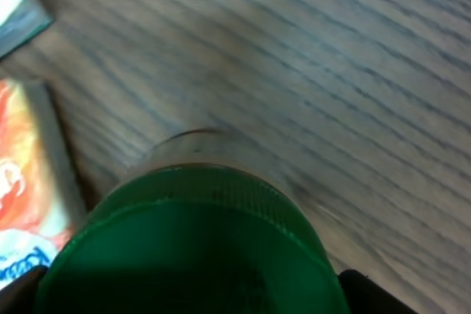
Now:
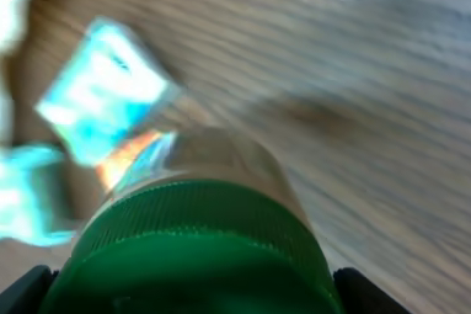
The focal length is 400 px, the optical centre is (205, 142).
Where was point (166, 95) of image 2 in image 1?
[22, 22]
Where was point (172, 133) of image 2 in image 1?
[28, 87]
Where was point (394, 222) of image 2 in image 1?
[330, 228]
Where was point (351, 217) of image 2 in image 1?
hidden
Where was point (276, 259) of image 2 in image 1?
on the gripper
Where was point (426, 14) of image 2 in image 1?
out of view
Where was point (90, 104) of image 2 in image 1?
out of view
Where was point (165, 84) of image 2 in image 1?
[24, 0]
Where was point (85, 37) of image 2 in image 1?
out of view
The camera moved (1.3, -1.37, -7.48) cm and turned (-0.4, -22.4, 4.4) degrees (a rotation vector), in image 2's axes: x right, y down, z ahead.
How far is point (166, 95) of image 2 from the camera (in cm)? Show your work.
In image 1: (22, 22)
Lens distortion: small
Without the rotation = (22, 22) rotated by (0.4, 22.4, -4.4) degrees = (182, 38)
Parallax in y = 38 - 95 = -57 px
Pixels from centre = 38 - 142 = -104 px
Depth = (focal length · move down - pixels from centre · move ahead) / parallax = (400 · (-1.37) - (-104) · (-7.48)) / (-57) = (-548 - 777.92) / (-57) = -1325.92 / (-57) = 23.3 cm
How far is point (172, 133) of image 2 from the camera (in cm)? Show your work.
In image 1: (28, 87)
Lens distortion: small
Without the rotation = (28, 87) rotated by (0.4, 22.4, -4.4) degrees = (191, 96)
Parallax in y = 96 - 133 = -37 px
Pixels from centre = 96 - 142 = -46 px
Depth = (focal length · move down - pixels from centre · move ahead) / parallax = (400 · (-1.37) - (-46) · (-7.48)) / (-37) = (-548 - 344.08) / (-37) = -892.08 / (-37) = 24.1 cm
